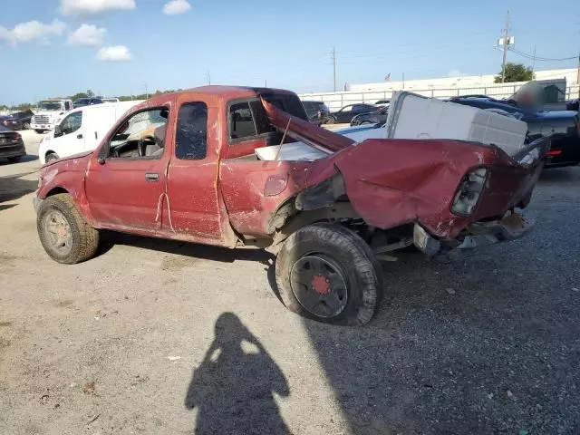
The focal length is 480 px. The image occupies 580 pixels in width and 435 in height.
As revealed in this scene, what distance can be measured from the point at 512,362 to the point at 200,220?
9.61 ft

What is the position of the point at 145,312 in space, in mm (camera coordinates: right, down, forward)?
(-1363, 893, 4516)

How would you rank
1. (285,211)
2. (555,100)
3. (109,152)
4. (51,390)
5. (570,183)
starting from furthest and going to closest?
(555,100)
(570,183)
(109,152)
(285,211)
(51,390)

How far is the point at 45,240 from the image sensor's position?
5.99 meters

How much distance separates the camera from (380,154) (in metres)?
3.48

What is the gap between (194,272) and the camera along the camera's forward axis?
5465 millimetres

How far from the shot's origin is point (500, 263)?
5.19m

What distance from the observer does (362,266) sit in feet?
12.1

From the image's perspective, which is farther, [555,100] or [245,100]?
[555,100]

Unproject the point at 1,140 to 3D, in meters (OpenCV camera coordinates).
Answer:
(-10.34, -2.78, 17.16)

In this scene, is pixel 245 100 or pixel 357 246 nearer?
pixel 357 246

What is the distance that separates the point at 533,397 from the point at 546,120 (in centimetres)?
775

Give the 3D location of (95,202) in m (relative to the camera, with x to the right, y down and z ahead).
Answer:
(-2.23, -0.17, 5.50)

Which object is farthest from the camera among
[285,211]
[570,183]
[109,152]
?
[570,183]

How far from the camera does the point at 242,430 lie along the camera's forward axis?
2.82 meters

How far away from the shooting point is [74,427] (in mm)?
2939

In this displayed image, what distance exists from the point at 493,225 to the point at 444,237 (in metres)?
0.64

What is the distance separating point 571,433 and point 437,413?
71 centimetres

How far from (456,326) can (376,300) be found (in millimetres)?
738

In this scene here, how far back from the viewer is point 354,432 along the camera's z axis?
2.77 metres

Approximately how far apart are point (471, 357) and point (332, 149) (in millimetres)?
2291

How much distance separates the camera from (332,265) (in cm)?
383

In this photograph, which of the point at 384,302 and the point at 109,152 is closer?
the point at 384,302
